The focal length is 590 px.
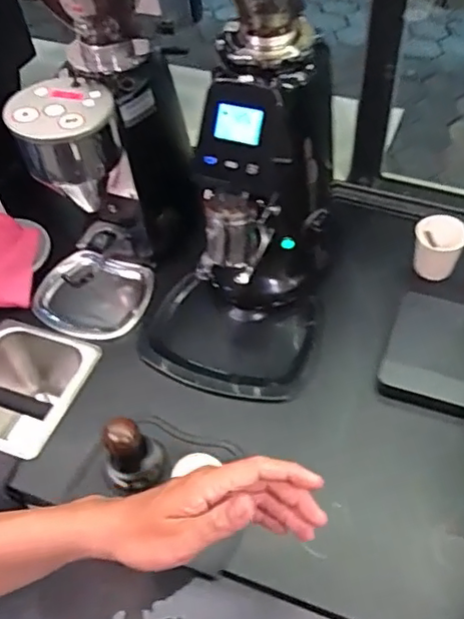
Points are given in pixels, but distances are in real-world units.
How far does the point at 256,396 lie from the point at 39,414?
281 mm

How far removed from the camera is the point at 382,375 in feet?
2.49

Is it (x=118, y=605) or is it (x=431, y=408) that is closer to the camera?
(x=431, y=408)

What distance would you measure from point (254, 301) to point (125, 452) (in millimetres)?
292

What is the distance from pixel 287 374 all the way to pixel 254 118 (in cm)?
34.0

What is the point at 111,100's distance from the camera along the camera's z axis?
704 mm

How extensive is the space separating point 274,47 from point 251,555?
556 millimetres

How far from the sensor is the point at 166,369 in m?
0.81

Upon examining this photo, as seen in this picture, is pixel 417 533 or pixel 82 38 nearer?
pixel 417 533

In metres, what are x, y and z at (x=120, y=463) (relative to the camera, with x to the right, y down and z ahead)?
(-0.121, 0.170, 0.666)

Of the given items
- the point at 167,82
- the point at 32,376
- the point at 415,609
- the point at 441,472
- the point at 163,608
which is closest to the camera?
the point at 415,609

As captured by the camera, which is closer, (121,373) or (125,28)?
(125,28)

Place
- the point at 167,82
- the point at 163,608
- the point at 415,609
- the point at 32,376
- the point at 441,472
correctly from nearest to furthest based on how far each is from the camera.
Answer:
the point at 415,609 → the point at 441,472 → the point at 167,82 → the point at 32,376 → the point at 163,608

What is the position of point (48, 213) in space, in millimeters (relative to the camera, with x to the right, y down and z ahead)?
(-300, -158, 1006)

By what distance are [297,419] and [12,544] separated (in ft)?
1.27

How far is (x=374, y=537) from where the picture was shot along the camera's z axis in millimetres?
655

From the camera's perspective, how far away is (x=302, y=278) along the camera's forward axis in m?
0.84

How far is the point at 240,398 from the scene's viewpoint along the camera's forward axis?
0.77 m

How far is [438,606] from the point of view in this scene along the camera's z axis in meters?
0.60

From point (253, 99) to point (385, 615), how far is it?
56.9 centimetres

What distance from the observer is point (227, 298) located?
0.85m

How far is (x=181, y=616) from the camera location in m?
1.44

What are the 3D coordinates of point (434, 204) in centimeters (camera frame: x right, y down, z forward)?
(33.8, -17.5, 96.1)
